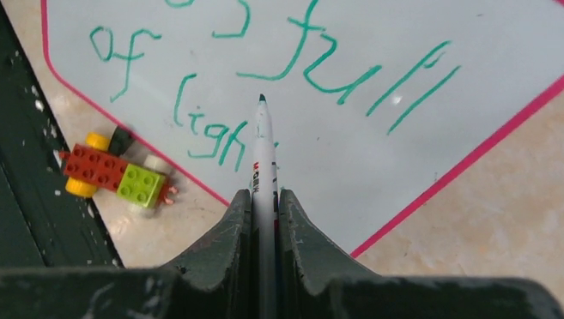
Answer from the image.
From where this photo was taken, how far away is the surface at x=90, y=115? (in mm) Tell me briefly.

Maybe 389 mm.

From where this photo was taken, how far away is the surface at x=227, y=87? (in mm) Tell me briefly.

Maybe 279 mm.

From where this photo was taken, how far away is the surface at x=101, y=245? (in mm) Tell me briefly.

Maybe 377 mm.

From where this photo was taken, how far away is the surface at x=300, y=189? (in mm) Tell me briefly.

Maybe 304 mm.

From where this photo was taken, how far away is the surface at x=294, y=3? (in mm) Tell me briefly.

Maybe 220 mm.

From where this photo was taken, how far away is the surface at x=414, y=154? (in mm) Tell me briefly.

Maybe 241 mm.

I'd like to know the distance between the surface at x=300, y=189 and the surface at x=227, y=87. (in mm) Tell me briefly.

Roughly 100 mm.

